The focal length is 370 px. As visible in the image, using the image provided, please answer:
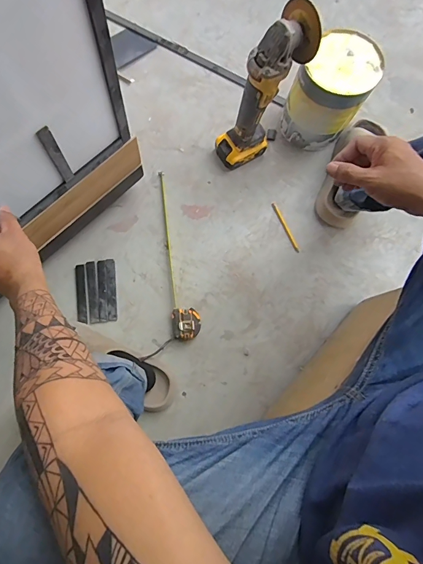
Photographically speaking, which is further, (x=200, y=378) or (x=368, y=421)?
(x=200, y=378)

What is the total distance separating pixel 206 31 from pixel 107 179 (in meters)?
0.584

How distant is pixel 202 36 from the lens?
3.262 feet

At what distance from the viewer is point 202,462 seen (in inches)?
15.09

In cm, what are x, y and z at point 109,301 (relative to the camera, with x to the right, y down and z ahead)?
(-23.6, 4.4, 82.3)

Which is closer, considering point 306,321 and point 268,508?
point 268,508

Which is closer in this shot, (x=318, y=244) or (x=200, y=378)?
(x=200, y=378)

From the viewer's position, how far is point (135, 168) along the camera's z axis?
783mm

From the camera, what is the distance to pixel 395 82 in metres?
1.004

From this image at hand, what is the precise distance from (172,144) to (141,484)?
83.4 cm

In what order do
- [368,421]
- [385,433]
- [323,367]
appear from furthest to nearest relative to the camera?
[323,367] → [368,421] → [385,433]

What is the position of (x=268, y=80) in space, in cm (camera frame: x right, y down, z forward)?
(10.2, -36.8, 66.1)

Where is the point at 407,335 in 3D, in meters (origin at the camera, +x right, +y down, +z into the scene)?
(0.233, 0.062, 0.472)

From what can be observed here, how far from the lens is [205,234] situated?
2.897 ft

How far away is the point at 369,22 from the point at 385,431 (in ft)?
3.769

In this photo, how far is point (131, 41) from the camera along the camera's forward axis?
965 mm

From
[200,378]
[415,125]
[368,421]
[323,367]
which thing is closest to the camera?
[368,421]

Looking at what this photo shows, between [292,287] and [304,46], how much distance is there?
1.595 ft

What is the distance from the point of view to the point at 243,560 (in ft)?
1.177

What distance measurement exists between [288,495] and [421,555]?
155 millimetres

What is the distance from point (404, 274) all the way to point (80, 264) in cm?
74.4

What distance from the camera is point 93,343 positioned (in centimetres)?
74.3

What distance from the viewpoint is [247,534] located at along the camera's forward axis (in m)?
0.359
